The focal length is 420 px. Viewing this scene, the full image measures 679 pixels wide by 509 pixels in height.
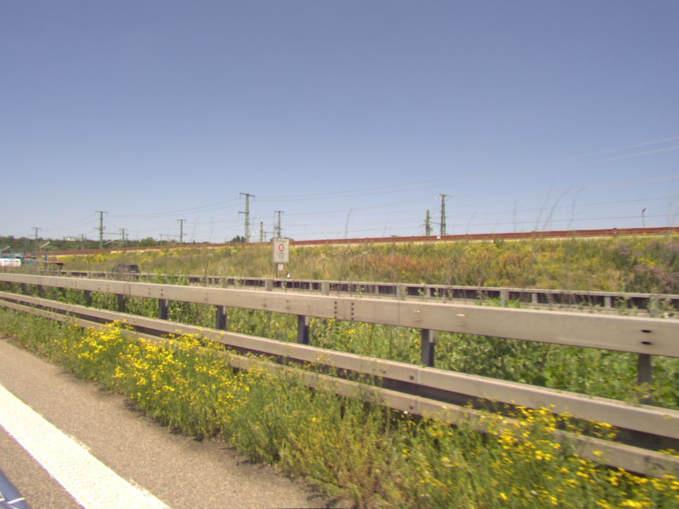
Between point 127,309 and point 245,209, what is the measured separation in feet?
211

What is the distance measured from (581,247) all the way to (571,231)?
3262 mm

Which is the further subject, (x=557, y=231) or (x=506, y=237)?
(x=506, y=237)

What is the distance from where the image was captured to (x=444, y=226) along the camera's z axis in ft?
265

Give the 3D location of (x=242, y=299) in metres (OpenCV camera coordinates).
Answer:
(-1.89, 0.86, 8.18)

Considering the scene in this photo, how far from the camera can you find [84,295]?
735 cm

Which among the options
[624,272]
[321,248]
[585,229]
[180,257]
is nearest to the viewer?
[624,272]

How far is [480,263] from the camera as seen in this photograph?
26956 millimetres

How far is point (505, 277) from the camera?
82.5 ft

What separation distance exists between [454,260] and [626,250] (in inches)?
373

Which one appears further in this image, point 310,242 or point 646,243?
point 310,242

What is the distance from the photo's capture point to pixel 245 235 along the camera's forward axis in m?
71.5

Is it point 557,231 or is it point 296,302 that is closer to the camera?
point 296,302

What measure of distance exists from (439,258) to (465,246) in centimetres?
256

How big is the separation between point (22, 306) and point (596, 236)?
105 feet

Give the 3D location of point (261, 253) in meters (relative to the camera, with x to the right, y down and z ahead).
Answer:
(-8.90, -0.17, 47.46)

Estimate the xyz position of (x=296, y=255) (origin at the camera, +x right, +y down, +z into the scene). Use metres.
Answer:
(-4.38, 0.07, 42.59)

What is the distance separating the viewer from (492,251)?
30986 mm

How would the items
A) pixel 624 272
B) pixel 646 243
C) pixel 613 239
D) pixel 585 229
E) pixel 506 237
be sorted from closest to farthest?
1. pixel 624 272
2. pixel 646 243
3. pixel 613 239
4. pixel 585 229
5. pixel 506 237

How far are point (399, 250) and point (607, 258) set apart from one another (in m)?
15.7

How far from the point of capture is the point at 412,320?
12.1 meters

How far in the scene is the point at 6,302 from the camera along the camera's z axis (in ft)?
30.3

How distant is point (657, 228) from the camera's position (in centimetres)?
2775
